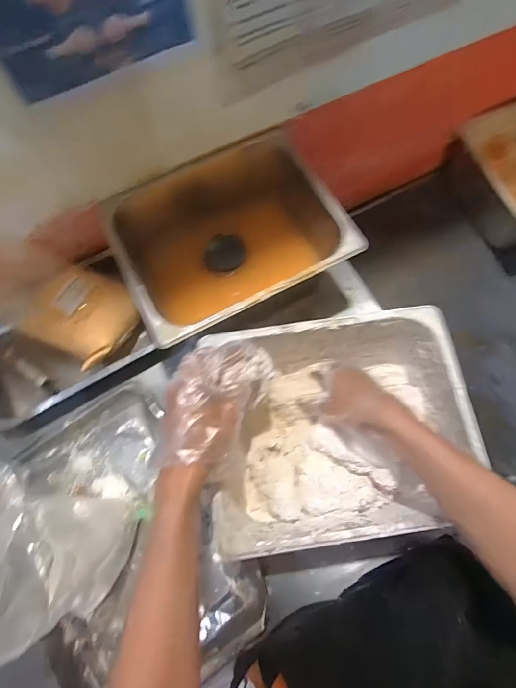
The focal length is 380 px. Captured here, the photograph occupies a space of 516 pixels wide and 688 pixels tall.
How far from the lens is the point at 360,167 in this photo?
83.3cm

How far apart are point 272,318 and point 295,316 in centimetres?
4.1

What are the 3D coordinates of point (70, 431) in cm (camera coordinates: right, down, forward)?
(-28.3, 13.2, 57.7)

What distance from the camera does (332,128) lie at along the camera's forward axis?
76.8 cm

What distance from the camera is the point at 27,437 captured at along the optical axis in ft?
2.036

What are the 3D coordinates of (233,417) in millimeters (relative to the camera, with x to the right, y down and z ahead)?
(-26, 76, 393)

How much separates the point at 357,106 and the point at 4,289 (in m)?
0.720

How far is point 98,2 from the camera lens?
370mm

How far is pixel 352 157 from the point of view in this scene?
2.676 ft

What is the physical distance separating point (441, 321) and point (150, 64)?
1.581 feet

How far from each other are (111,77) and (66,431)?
0.479 meters

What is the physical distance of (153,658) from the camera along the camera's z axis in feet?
1.064

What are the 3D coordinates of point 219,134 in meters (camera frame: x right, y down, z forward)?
(-0.062, -0.335, 0.602)

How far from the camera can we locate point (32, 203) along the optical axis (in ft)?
1.694

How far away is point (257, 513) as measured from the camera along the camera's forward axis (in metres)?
0.517

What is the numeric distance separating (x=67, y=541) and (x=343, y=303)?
1.784 feet

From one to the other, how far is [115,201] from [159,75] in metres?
0.189

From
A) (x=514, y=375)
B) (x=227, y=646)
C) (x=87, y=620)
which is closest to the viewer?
(x=227, y=646)

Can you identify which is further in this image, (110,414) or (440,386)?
(110,414)

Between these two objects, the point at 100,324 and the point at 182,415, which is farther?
the point at 100,324

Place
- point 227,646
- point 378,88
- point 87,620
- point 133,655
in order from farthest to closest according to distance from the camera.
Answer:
point 378,88 > point 87,620 > point 227,646 > point 133,655

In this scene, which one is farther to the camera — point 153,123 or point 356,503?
point 153,123

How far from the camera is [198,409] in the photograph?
36.6cm
